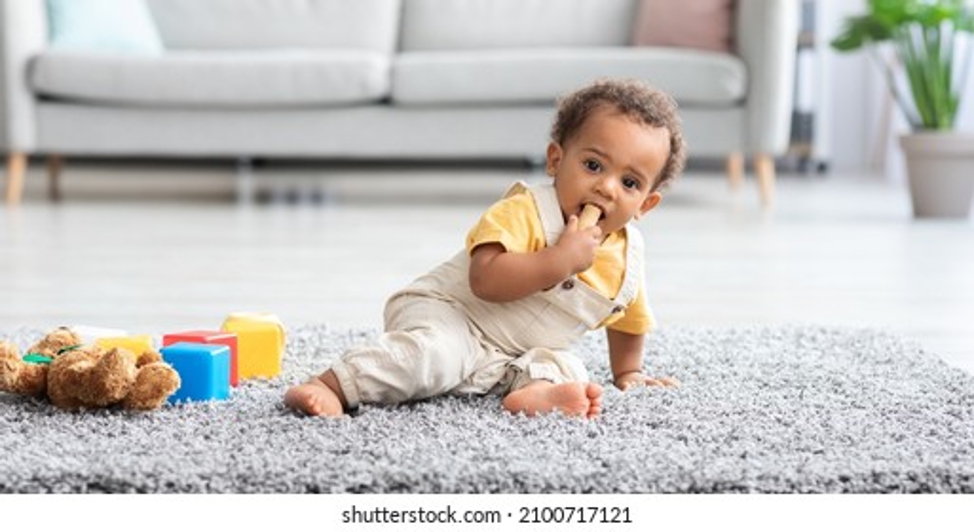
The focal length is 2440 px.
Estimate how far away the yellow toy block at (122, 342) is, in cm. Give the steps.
Endpoints: (93, 344), (154, 342)
Physical span ≈ 6.9 cm
Apparent span = √((154 − 93)² + (344 − 342)²) = 61 px
Distance = focal length × physical span / apparent span = 2440 × 6.9 / 61 = 276.0 cm
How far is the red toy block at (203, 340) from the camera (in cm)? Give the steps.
Endpoints: (163, 335), (239, 381)
Physical span ≈ 10.1 cm
Apparent span = √((239 − 163)² + (381 − 335)²) = 89 px
Distance = focal length × physical span / apparent span = 2440 × 10.1 / 89 = 276.9 cm
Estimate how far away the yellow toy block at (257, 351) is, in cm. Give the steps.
Endpoints: (250, 312), (250, 380)
Physical span ≈ 7.9 cm
Apparent span = 380 − 312 = 68 px
Distance = focal length × physical span / apparent span = 2440 × 7.9 / 68 = 283.5 cm
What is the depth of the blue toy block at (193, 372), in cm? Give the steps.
Endpoints: (159, 352), (230, 352)
Physical span ≈ 7.7 cm
Apparent span = 230 − 159 = 71 px
Distance = focal length × physical span / apparent span = 2440 × 7.7 / 71 = 264.6 cm
